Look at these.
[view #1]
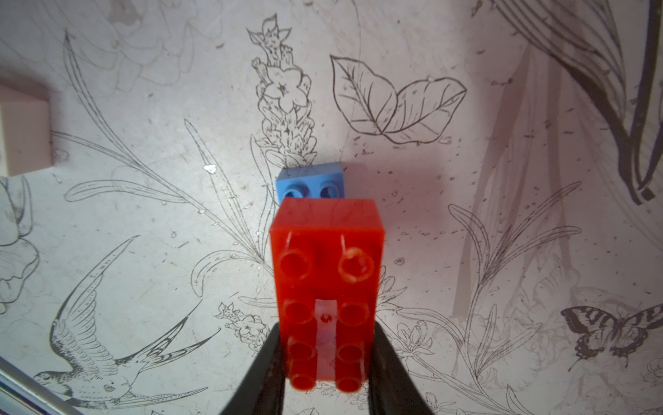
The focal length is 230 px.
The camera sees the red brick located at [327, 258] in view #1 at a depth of 0.066 meters.
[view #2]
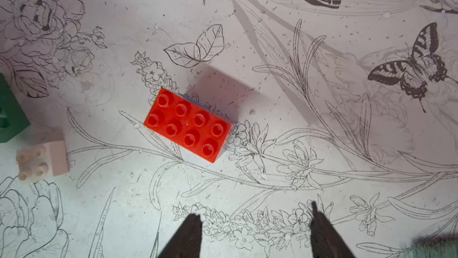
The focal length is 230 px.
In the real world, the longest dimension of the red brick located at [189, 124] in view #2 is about 0.064 meters.
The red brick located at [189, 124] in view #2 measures 0.032 meters across.
